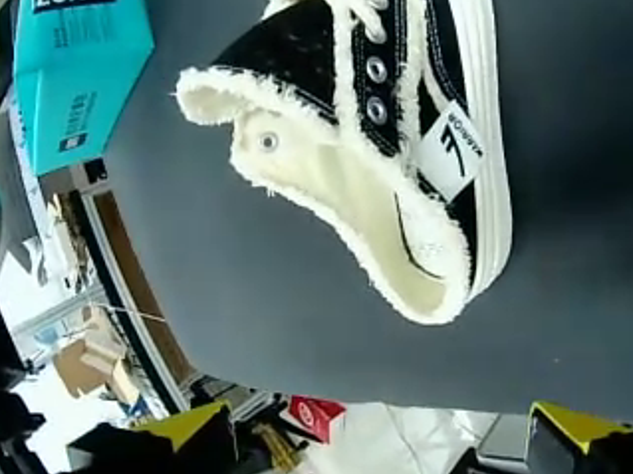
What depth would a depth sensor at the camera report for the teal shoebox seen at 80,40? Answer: ~375 mm
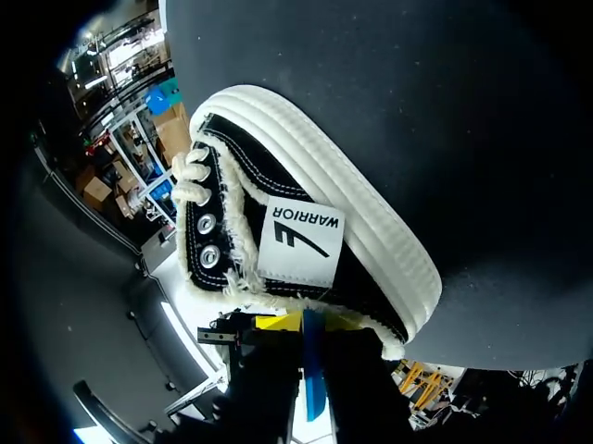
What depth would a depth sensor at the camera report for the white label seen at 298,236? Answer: ~83 mm
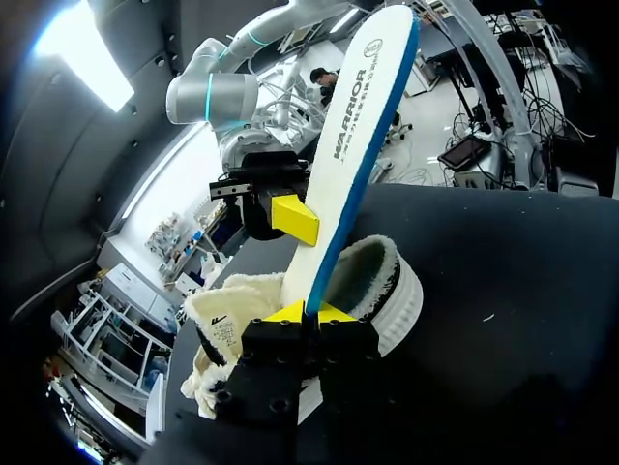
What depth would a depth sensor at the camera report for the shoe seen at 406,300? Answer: ~108 mm
